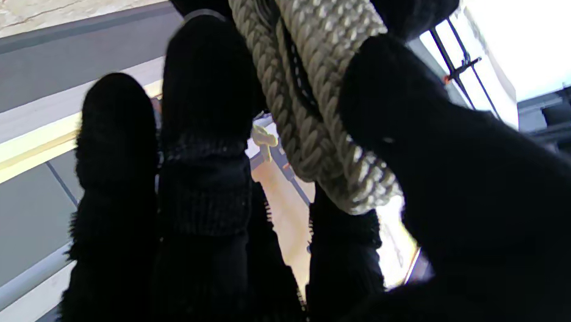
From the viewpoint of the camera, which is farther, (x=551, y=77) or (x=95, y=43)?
(x=551, y=77)

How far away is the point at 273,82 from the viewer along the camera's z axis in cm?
10.0

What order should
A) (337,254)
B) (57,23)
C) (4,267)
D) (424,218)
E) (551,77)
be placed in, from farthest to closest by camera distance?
(551,77)
(57,23)
(4,267)
(337,254)
(424,218)

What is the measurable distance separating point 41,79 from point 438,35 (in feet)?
3.614

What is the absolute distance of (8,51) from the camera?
347 mm

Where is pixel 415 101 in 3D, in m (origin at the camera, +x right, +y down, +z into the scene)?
(0.028, -0.013, 0.075)

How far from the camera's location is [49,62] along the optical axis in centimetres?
37.0

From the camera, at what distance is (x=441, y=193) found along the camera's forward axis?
6.5cm

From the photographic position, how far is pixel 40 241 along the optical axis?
1.035 ft

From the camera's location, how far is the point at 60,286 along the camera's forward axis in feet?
1.032

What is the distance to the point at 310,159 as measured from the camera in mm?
103

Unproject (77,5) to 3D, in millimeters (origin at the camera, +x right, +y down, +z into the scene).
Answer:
(-252, -188, 369)

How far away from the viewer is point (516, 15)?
3.203 m

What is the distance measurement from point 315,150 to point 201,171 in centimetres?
3.8

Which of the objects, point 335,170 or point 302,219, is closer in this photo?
point 335,170

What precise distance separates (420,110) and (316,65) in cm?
3.4

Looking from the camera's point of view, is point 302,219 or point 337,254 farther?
point 302,219

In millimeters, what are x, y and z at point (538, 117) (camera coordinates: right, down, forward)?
(2894, -507, 4093)

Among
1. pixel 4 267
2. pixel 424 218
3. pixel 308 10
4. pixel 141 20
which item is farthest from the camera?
pixel 141 20

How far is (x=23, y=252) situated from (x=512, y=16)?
3.987 meters

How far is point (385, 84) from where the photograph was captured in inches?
3.15

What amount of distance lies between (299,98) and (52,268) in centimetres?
34.4
